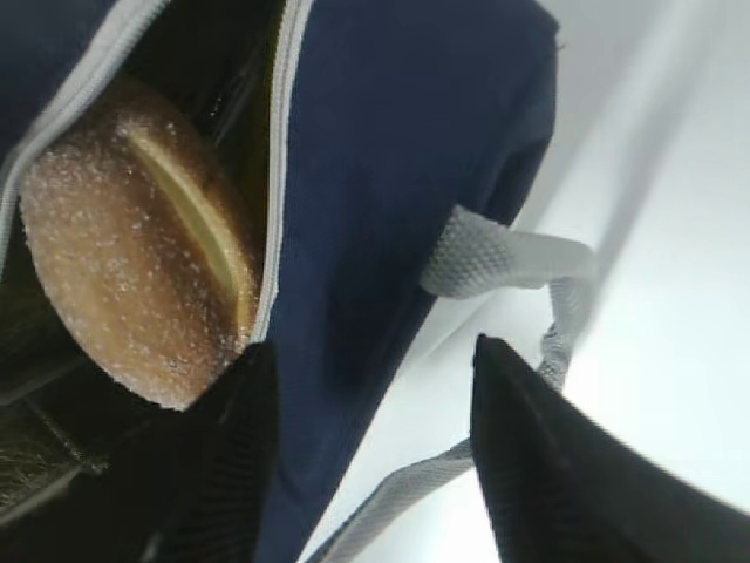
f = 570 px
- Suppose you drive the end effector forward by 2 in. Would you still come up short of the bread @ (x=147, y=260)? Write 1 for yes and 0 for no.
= 0
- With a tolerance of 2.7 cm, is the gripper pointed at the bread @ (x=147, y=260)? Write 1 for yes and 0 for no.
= 0
